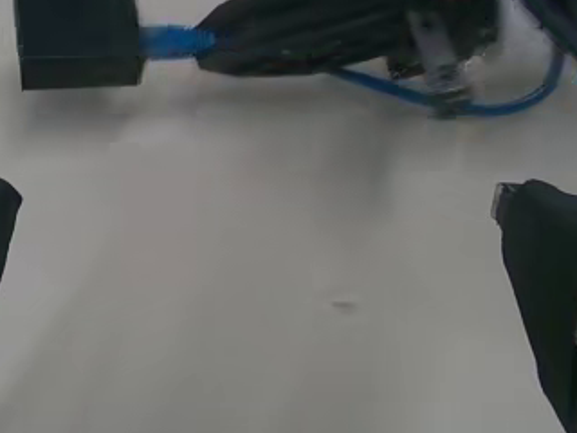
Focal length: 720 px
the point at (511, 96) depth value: 32 cm
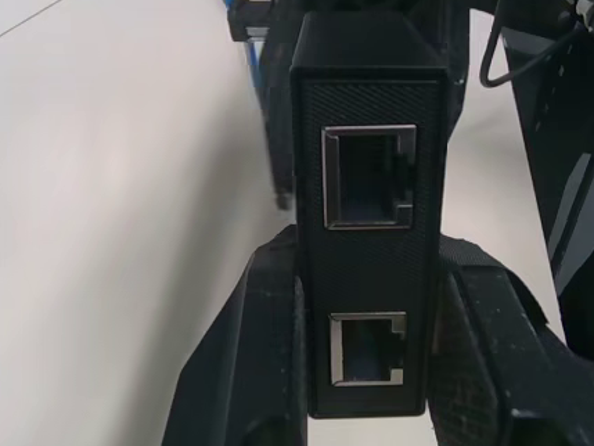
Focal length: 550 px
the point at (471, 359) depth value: 6 cm
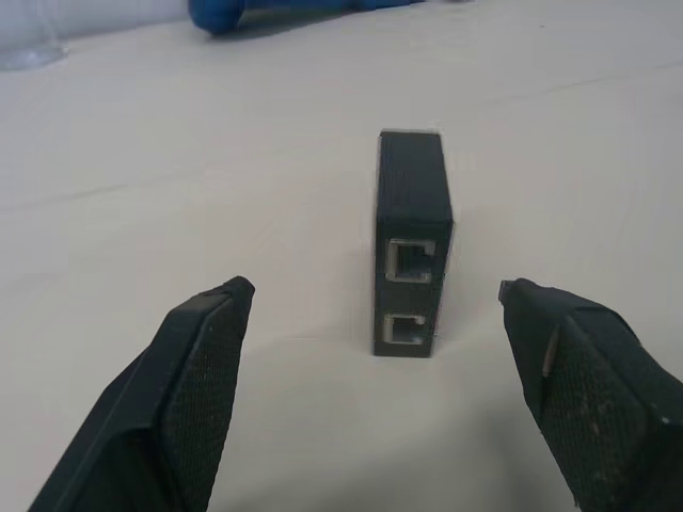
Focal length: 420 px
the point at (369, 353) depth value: 13 cm
